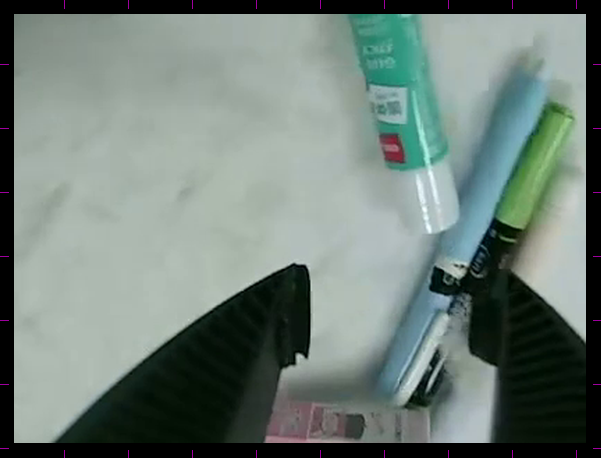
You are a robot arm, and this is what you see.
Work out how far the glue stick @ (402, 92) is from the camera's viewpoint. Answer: 0.176 meters
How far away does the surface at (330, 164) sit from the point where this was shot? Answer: 0.201 meters
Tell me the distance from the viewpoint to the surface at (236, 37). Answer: 0.185 meters
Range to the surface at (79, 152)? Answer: 0.195 meters
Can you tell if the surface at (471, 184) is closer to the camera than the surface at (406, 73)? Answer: No
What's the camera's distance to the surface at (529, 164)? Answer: 0.195 meters
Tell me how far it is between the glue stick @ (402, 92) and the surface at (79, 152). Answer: 0.098 meters
